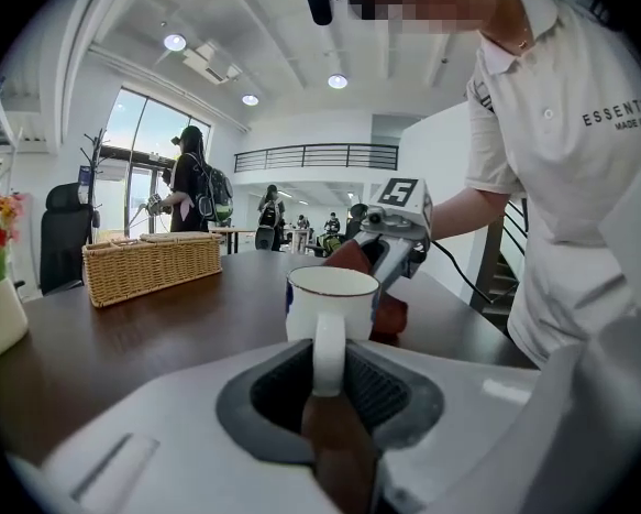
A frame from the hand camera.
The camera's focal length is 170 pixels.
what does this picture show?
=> it shows a close-up gripper view of a mug on a dark table, with people in a big white room behind it.
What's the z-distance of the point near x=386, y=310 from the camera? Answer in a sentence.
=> The point near x=386, y=310 has a depth from the camera of 18.9 centimetres.
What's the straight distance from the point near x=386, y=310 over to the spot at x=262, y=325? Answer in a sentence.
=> Taking depth into account, the point near x=386, y=310 and the spot at x=262, y=325 are 16.5 centimetres apart.
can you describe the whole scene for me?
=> a gripper is up close to a white mug on a dark table, and a person in a white polo shirt is holding another gripper device on the other side of it. there's a wicker basket on the table and a black office chair off to the left. behind that is a bright, high-ceilinged room with a railed balcony and a few people standing around, some with backpacks.
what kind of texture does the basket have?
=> it has a woven, wicker-like texture.
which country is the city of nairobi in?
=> nairobi is in kenya.
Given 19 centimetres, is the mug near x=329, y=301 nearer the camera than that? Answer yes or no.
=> yes
